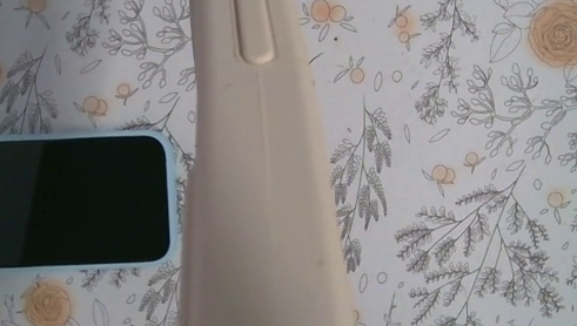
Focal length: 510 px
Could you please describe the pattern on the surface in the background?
It is a white surface decorated with line-drawn leaves and branches and orange flowers and berries.
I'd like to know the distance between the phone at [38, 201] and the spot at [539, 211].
28.5 cm
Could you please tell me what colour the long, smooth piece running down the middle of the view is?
Cream or pale beige
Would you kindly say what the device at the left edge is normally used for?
It is a phone, normally used for making calls, sending messages and running apps.
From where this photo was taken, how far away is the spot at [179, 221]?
29.1 cm
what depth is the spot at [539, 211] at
30.1 cm
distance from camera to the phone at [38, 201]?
27.5 cm
